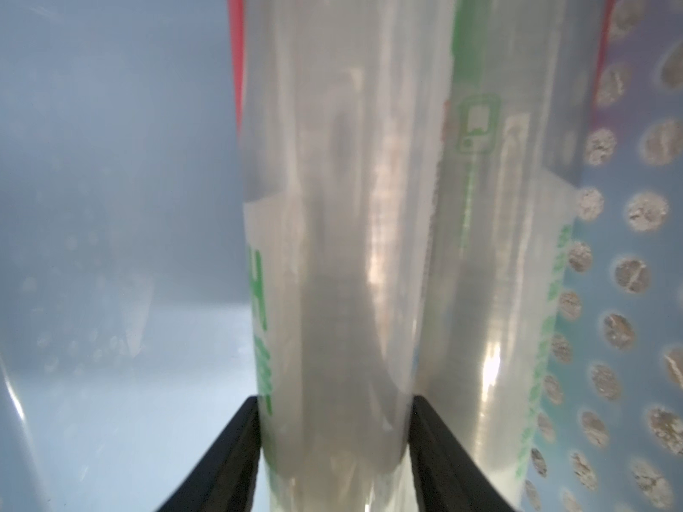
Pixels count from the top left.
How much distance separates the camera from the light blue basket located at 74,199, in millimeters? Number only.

112

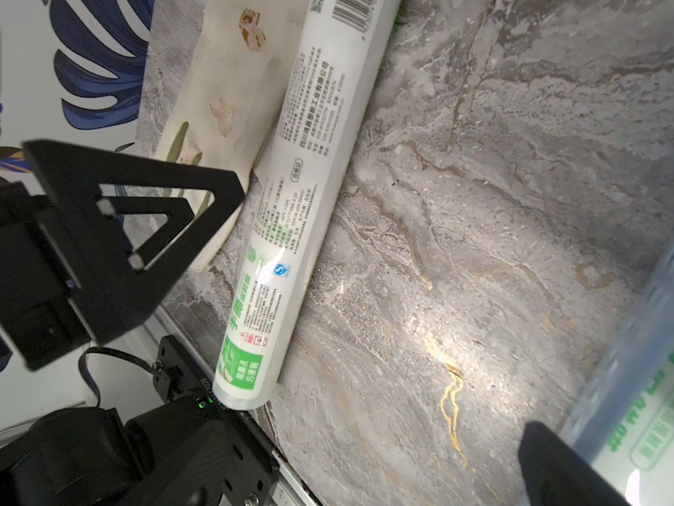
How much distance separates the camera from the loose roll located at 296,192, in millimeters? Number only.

216

